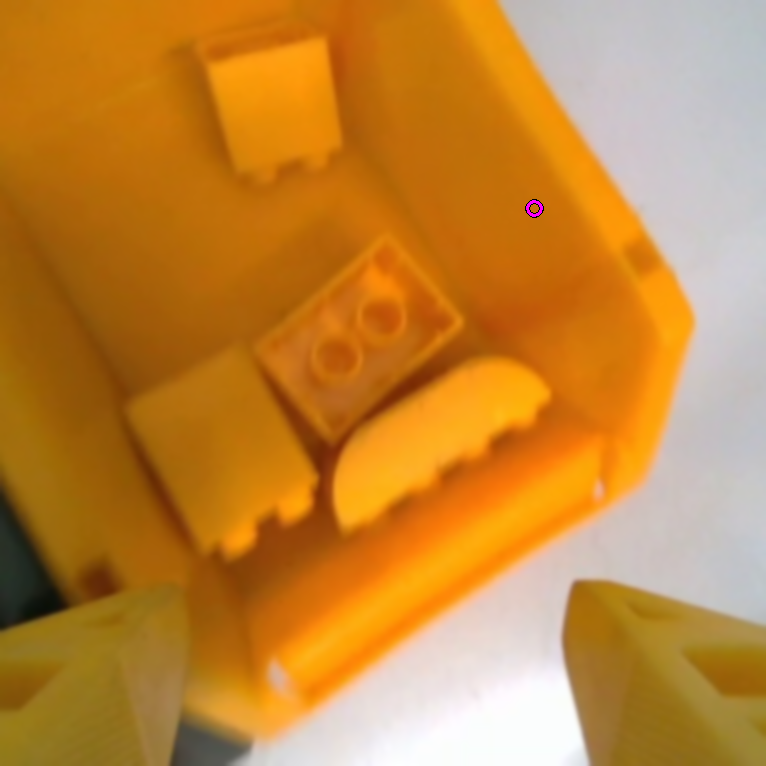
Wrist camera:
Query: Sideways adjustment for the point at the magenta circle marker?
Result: right 0.034 m
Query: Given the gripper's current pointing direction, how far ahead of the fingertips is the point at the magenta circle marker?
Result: approx. 0.068 m
